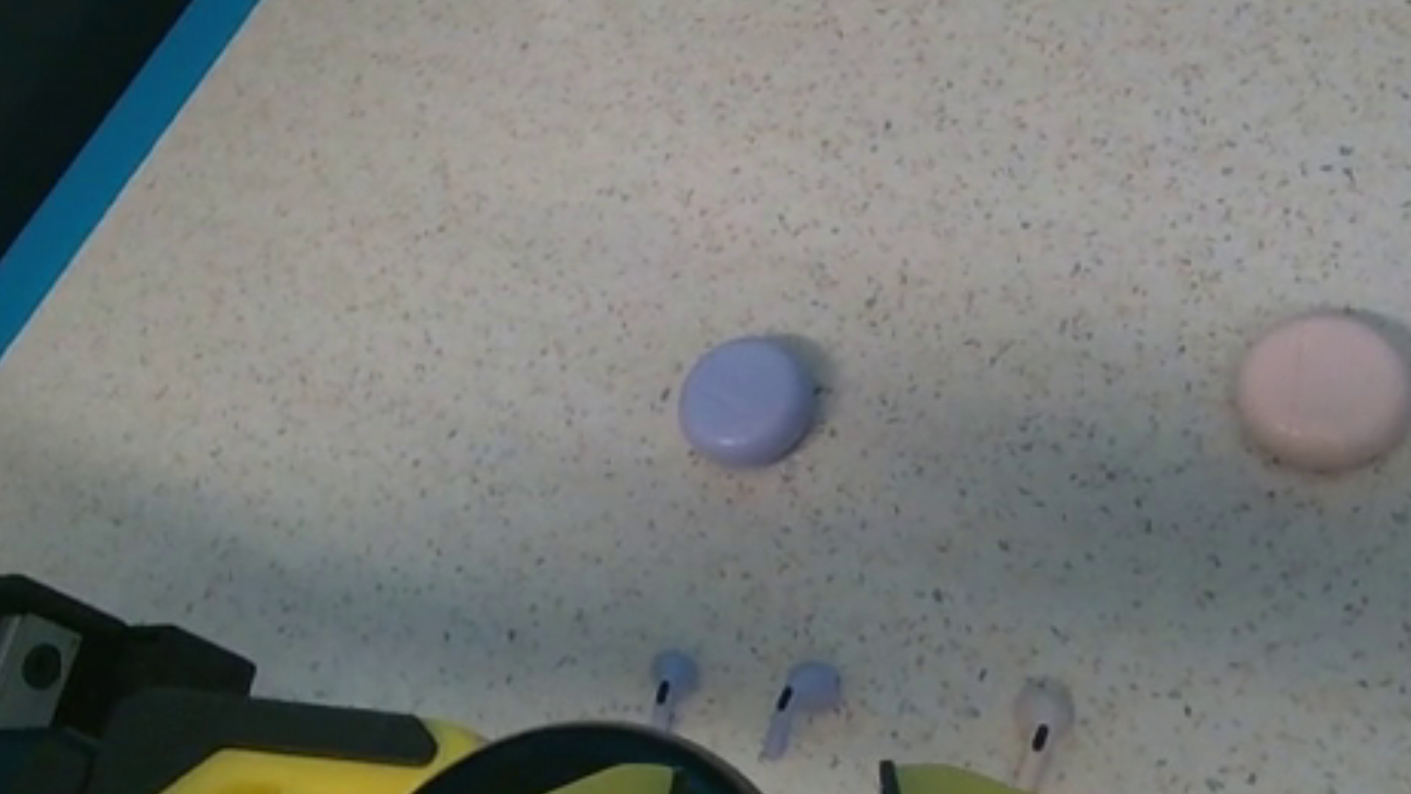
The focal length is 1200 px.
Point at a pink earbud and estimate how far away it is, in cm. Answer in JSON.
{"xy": [1039, 710], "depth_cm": 35.1}
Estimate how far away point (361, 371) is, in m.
0.524
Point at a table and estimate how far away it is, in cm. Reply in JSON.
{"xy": [1070, 7], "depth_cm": 48.2}
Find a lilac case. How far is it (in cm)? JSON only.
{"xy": [749, 401], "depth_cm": 42.1}
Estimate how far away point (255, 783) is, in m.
0.138
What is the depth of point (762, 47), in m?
0.534
